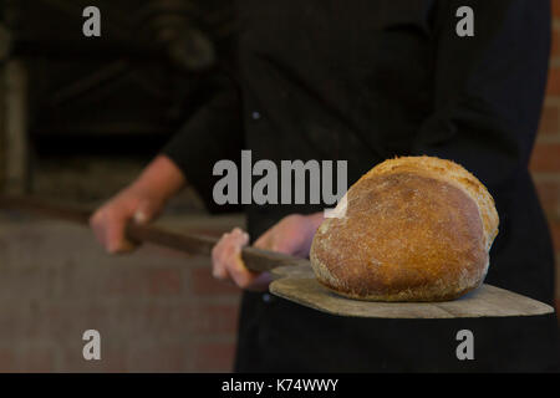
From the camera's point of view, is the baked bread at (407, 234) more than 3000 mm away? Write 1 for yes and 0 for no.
0
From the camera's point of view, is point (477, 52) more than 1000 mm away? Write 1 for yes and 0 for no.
1
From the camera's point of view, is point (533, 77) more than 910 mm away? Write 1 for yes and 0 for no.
1
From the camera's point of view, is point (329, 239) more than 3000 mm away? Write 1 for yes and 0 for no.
0
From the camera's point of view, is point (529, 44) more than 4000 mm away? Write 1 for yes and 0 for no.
0
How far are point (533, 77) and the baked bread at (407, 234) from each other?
Approx. 55.5 cm.
